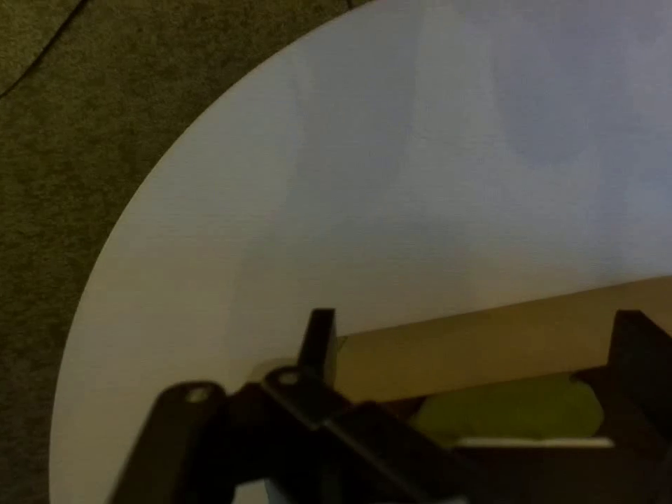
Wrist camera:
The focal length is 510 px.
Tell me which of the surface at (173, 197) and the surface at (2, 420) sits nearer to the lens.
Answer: Going with the surface at (173, 197).
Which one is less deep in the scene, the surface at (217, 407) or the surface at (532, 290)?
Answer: The surface at (217, 407) is nearer.
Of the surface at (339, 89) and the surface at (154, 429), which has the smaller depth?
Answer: It looks like the surface at (154, 429) is nearer.
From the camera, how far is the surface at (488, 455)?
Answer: It's roughly 3.8 inches from the lens.
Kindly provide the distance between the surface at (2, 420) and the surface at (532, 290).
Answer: ~64.6 inches
